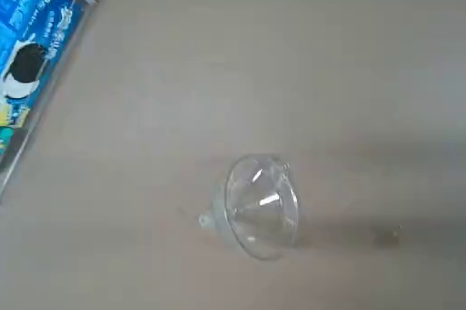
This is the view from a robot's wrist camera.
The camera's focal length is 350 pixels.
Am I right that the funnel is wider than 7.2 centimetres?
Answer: Yes
